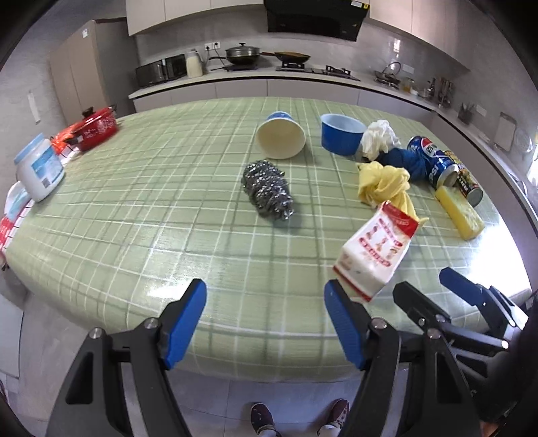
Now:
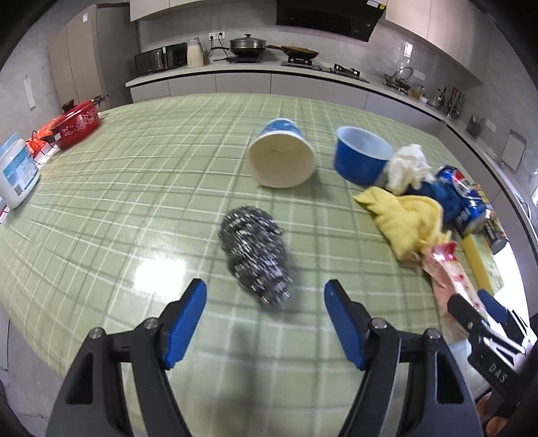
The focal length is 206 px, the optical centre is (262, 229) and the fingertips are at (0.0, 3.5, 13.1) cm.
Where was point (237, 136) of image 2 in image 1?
[245, 128]
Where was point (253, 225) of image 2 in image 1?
[265, 170]
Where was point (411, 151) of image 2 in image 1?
[377, 124]
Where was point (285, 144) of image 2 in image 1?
[282, 128]
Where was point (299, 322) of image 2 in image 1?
[302, 234]
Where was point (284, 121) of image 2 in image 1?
[281, 113]
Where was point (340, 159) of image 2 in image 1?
[325, 137]
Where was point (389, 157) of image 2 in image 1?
[362, 131]
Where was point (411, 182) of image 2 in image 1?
[381, 148]
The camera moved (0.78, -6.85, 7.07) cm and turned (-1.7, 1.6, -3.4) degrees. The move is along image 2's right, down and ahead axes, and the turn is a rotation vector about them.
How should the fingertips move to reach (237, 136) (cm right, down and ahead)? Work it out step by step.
In image 1: (245, 128)
Lens distortion: too large to triangulate
Depth by eye: about 30.4 cm
Right of the camera: about -3.9 cm
Down from the camera: about -14.9 cm
Offset = (right, down, depth) - fingertips = (-3.9, -14.9, 30.4) - (0.0, 3.5, 13.1) = (-3.9, -18.4, 17.3) cm
If I closed now, would that point be between the fingertips? no
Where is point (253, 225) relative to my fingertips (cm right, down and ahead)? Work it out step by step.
In image 1: (265, 170)
Lens distortion: small
Without the rotation = (265, 170) rotated by (1.7, -1.6, 3.4) degrees = (263, 163)
Shift in y = 163 - 225 = -62 px
Pixels from centre = 163 - 229 = -66 px
Depth = (focal length * move down - pixels from centre * move ahead) / shift = (206 * (-6.85) - (-66) * 7.07) / (-62) = (-1411.1 - (-466.62)) / (-62) = -944.48 / (-62) = 15.2 cm
Right of the camera = (x - centre x) * depth / focal length = (253 - 262) * 15.2 / 206 = -0.7 cm
Down from the camera = (y - centre y) * depth / focal length = (225 - 229) * 15.2 / 206 = -0.3 cm
Offset = (right, down, depth) - fingertips = (-0.7, -0.3, 15.2) - (0.0, 3.5, 13.1) = (-0.7, -3.8, 2.1) cm
If I closed now, would that point be between the fingertips? no
